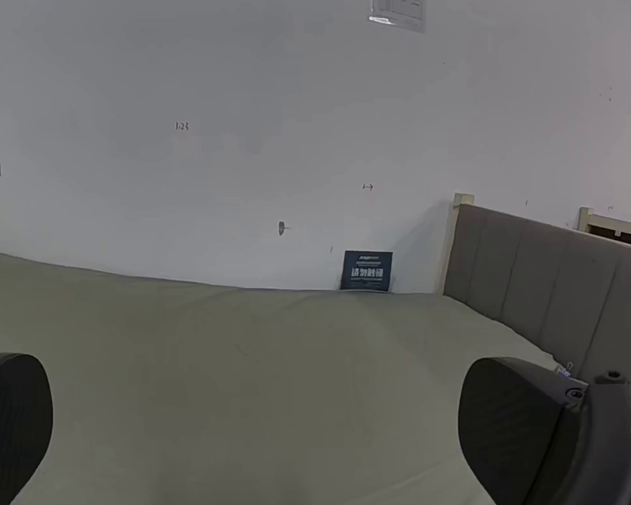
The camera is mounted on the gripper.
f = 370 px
(1) What's the range from the camera to point column 119, row 304 (cm)?
Solution: Point column 119, row 304 sits about 80.9 centimeters away.
(2) Estimate how far from the lens point column 179, row 101 is. I need it in cm.
Solution: 96.3 centimeters or so.
(3) Who's closer to the camera, point column 137, row 438 or point column 154, row 122?
Solution: Going with point column 137, row 438.
(4) Guess how far point column 401, row 111 is from the lens. I need it in cm.
Solution: Looks like 114.1 centimeters.
(5) Range to point column 344, row 118 (cm)?
Solution: The depth is 110.1 centimeters.
(6) From the camera, how far is point column 339, row 307 (cm)?
Solution: 103.8 centimeters.
(7) Based on this photo, what's the distance between point column 401, row 111 and point column 154, row 122 (cm)?
Solution: 79.5 centimeters or so.
